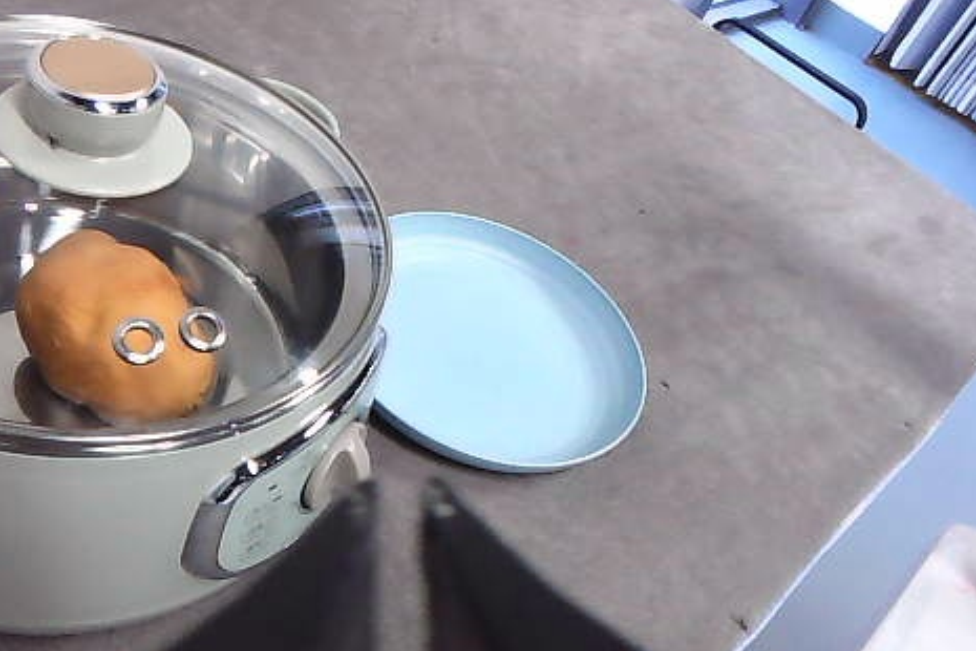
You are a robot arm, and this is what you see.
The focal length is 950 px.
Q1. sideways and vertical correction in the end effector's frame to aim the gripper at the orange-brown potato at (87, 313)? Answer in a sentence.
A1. To line the gripper up with the orange-brown potato at (87, 313) in its own frame, it should move 0.124 m left and 0.059 m down.

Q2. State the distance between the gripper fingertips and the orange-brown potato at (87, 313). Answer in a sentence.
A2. The separation between the fingertips and the orange-brown potato at (87, 313) measures 0.277 m.

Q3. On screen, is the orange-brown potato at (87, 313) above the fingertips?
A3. Yes.

